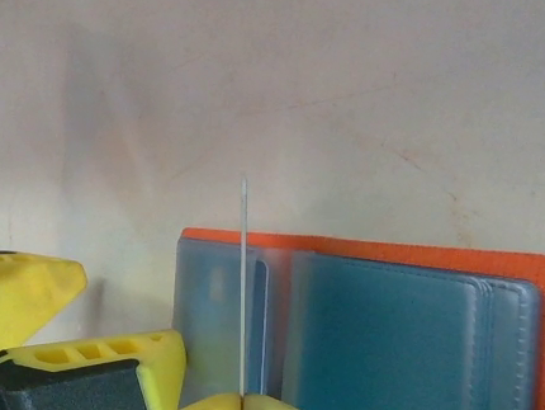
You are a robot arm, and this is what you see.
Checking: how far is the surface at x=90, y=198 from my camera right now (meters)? about 0.278 m
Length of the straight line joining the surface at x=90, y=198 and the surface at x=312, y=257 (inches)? about 7.0 in
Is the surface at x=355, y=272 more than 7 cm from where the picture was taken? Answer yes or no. yes
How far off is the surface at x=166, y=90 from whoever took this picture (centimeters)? about 22.2 cm
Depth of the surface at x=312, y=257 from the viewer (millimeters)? about 142 mm
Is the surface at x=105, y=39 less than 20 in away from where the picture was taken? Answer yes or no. yes
